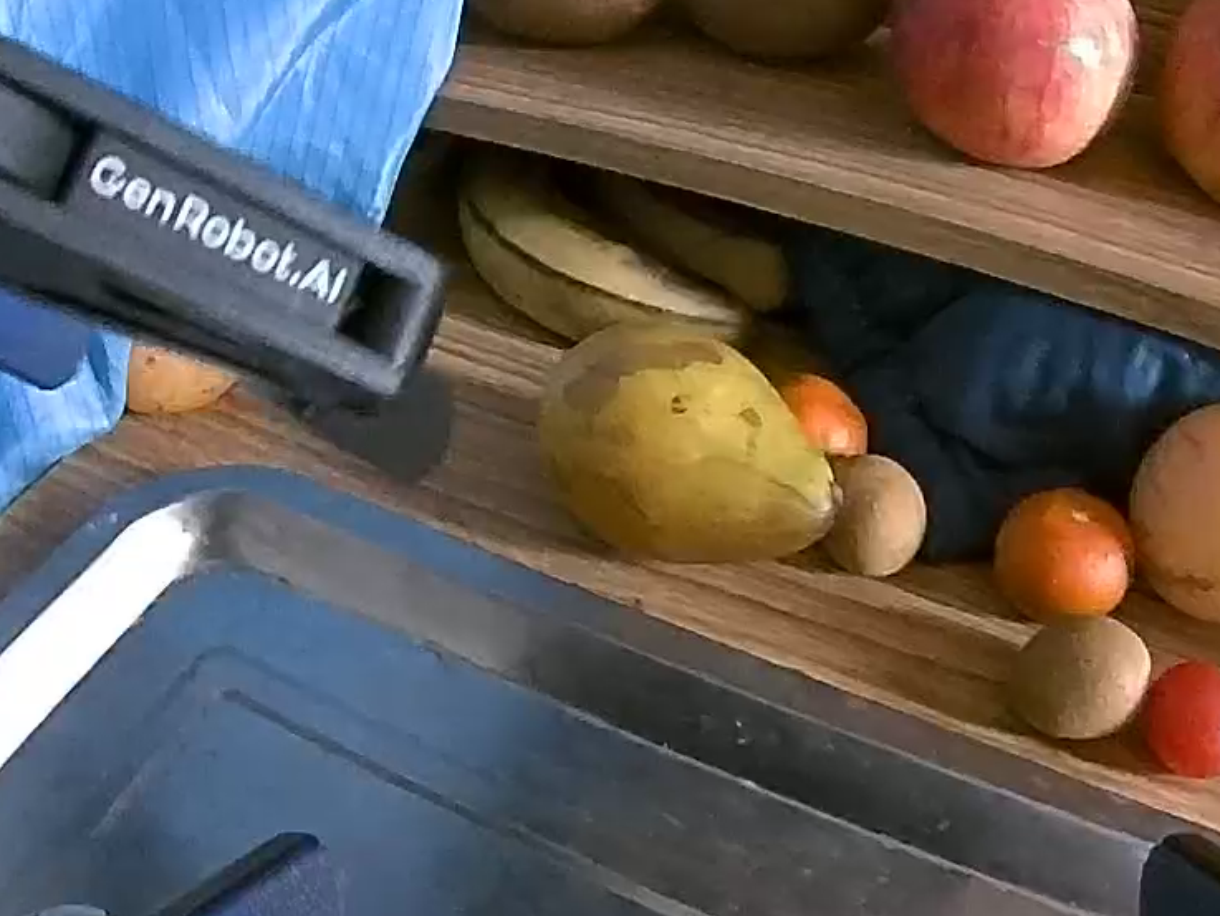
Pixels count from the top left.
If someone assumed the yellow-green mango @ [686, 446] was exactly as large as the small brown kiwi @ [1078, 678], would they underestimate or overestimate the size of the yellow-green mango @ [686, 446]?
Answer:
underestimate
If a camera held a short fixed distance away must tile images to capture a whole object, which of the small brown kiwi @ [1078, 678] or the yellow-green mango @ [686, 446] would need more tiles?
Answer:
the yellow-green mango
If the yellow-green mango @ [686, 446] were slid straight toward the small brown kiwi @ [1078, 678], would it move left or right across the image?
Answer:
right
Going sideways from the right border of the picture to the small brown kiwi @ [1078, 678], would the path cross the yellow-green mango @ [686, 446]'s horizontal position?
Answer:
no
